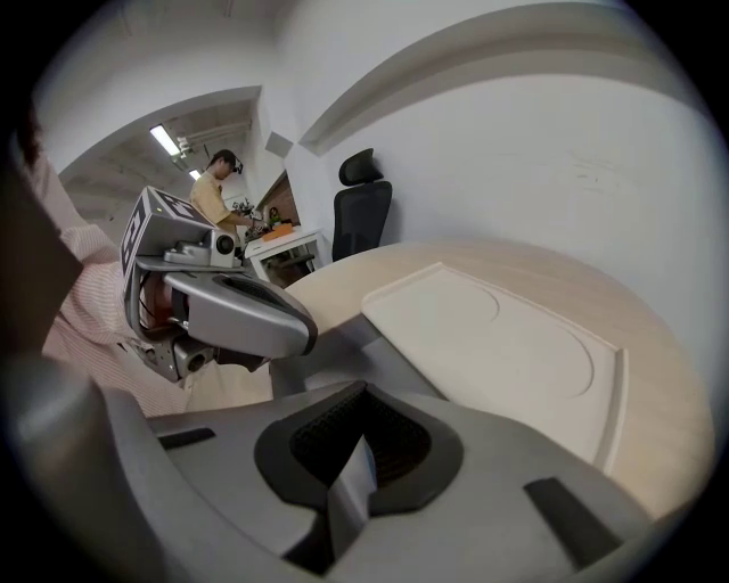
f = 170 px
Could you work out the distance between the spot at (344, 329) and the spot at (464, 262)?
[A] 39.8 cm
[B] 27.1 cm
[A]
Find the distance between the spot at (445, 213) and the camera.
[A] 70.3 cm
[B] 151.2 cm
[A]
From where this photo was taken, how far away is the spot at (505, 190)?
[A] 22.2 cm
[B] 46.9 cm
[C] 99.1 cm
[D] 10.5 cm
[B]
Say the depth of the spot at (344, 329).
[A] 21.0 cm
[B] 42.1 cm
[A]
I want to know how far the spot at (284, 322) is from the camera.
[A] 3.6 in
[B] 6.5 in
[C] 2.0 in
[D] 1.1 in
[A]
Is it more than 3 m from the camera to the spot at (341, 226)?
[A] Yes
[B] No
[B]
